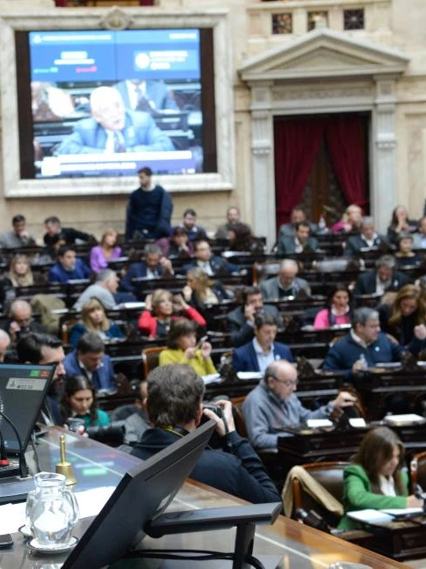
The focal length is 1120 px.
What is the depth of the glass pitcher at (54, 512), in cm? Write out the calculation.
Opposite edges: (53, 472), (50, 551)
Actual size ≈ 17.2 cm
Apparent size = √((53 − 50)² + (551 − 472)²) = 79 px
Distance = focal length × actual size / apparent size = 1120 × 17.2 / 79 = 243.8 cm
